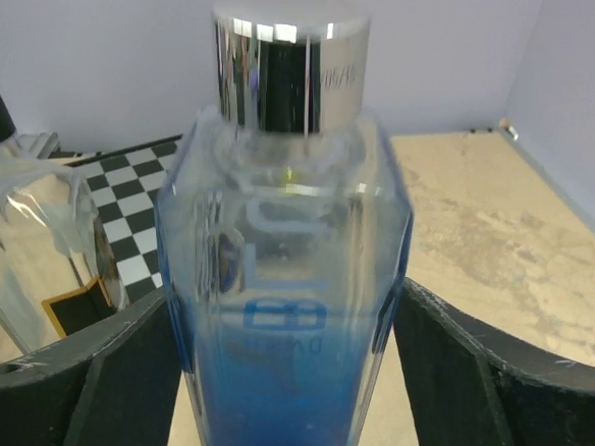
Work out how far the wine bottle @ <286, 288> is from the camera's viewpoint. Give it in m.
0.107
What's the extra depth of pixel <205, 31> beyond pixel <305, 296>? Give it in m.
0.513
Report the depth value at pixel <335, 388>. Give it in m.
0.123
